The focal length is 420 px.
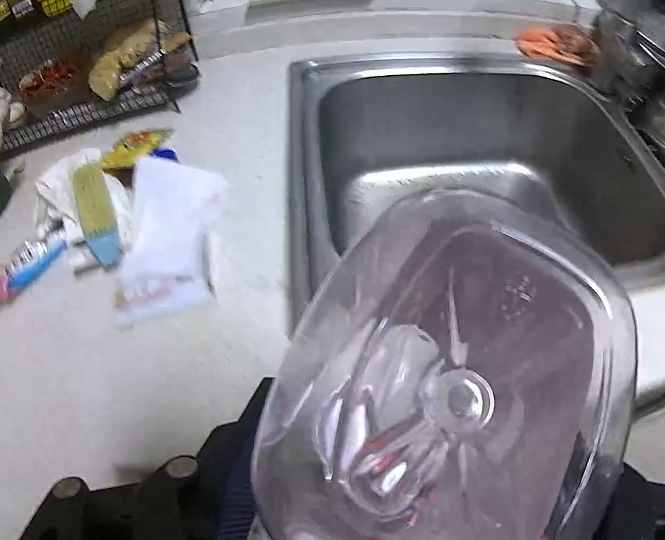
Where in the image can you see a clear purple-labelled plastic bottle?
[447,396]

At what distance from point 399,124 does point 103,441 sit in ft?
1.727

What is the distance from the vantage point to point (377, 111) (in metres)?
0.544

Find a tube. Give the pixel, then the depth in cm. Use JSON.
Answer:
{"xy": [37, 256], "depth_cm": 34.5}

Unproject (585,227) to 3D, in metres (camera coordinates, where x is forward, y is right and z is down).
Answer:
(0.527, 0.367, -0.064)

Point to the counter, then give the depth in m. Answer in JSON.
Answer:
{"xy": [44, 376], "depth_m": 0.295}

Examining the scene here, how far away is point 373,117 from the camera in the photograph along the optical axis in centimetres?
55.1

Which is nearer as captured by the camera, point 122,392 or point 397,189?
point 122,392

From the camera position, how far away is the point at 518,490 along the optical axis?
2.78 inches

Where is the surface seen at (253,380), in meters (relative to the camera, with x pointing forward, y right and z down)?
(0.285, -0.057, 0.077)

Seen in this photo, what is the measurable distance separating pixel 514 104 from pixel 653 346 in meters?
0.416

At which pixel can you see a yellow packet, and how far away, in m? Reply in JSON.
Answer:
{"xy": [136, 147], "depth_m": 0.421}

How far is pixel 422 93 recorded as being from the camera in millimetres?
528

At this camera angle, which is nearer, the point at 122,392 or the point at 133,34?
the point at 122,392

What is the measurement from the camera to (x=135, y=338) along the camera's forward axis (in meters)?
0.310

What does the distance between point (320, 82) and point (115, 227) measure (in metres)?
0.307

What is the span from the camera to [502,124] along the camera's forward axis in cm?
57.0

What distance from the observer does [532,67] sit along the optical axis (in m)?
0.497

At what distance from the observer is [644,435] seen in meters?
0.845

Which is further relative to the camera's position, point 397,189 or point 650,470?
point 650,470

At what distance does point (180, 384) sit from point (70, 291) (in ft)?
0.529
